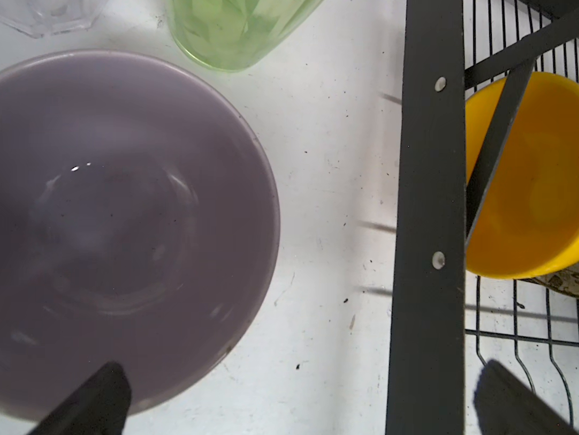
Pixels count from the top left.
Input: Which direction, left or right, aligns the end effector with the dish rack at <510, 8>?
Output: Right
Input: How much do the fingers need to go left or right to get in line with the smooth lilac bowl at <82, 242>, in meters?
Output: 0.094 m to the left
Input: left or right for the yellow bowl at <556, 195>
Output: Right
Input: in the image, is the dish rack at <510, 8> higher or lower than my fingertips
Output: Higher
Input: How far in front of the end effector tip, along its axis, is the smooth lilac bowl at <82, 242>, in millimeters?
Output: About 69 mm
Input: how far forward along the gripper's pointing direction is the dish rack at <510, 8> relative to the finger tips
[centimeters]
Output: About 30.5 cm
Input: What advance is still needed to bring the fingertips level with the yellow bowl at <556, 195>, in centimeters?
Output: About 10.7 cm
